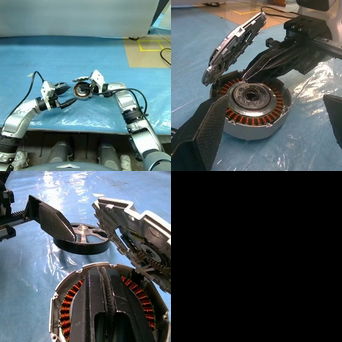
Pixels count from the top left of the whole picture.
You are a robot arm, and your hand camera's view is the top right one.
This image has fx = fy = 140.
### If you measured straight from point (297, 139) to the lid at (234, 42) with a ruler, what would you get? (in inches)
5.1 inches.

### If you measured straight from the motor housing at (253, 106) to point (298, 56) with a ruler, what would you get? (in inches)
2.8 inches.

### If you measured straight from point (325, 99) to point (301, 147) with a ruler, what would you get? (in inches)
3.4 inches.

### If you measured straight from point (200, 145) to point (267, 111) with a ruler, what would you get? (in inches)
3.7 inches.

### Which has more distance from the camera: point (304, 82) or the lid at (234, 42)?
Point (304, 82).

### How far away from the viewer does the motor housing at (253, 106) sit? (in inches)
5.9 inches.

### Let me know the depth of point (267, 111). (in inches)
5.9 inches.

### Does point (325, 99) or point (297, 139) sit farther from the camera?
Point (297, 139).

